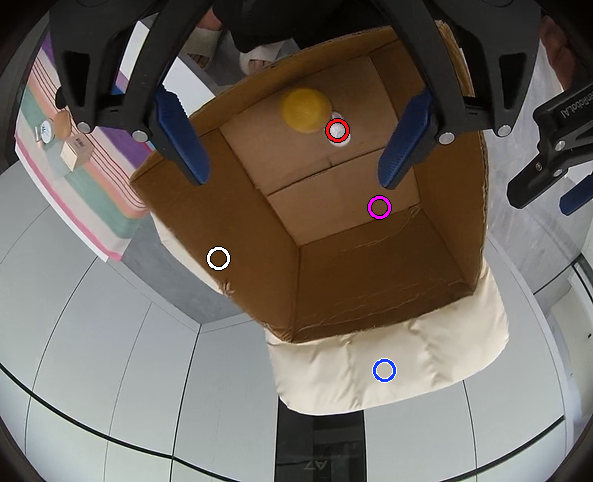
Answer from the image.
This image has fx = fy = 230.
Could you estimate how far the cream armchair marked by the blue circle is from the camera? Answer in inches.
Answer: Roughly 15.1 inches.
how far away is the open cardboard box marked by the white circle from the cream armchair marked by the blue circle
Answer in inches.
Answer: Approximately 14.8 inches.
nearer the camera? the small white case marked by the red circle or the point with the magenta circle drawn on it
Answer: Going with the small white case marked by the red circle.
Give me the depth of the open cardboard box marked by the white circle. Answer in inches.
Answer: Somewhere near 9.4 inches.
